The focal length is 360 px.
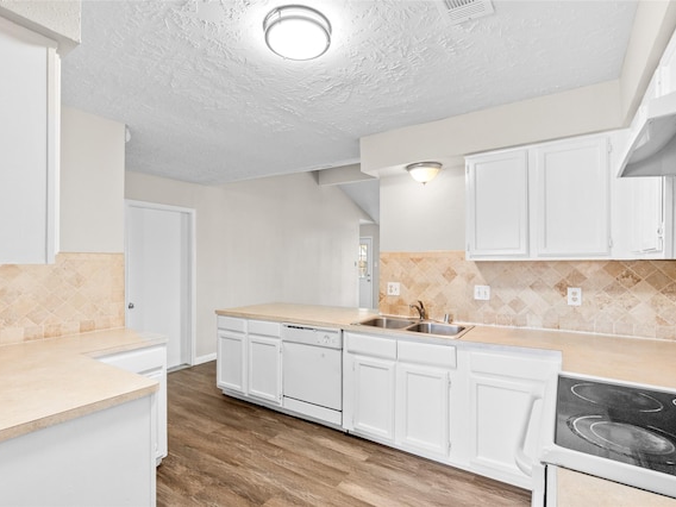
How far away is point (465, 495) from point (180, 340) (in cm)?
384

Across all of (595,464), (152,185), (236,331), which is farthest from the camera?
(152,185)

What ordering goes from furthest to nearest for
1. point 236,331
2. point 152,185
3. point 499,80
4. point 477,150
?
point 152,185
point 236,331
point 477,150
point 499,80

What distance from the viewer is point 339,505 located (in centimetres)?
206

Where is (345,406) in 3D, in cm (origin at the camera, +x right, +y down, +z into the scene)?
(6, 120, 284)

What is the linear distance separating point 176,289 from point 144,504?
3.57 meters

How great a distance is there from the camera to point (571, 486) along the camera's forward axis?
0.83 m

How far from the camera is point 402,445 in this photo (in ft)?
8.50

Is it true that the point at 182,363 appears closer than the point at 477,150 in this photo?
No

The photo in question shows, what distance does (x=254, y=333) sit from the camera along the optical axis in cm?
335

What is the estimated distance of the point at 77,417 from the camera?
1240 millimetres

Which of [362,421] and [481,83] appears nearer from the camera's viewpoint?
[481,83]

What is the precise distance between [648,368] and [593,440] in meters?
1.00

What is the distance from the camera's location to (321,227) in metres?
7.12

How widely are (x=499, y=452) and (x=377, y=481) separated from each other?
0.77 m

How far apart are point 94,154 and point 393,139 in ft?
7.39

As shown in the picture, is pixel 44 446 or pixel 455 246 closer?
pixel 44 446

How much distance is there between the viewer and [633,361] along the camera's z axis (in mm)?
1842

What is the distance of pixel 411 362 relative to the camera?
2.55 metres

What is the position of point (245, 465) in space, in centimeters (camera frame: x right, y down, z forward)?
(-63, 143, 244)

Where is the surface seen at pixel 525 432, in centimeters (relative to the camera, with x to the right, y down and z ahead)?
(74, 71, 145)

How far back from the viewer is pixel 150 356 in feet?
7.32

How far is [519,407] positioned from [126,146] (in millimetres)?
3762
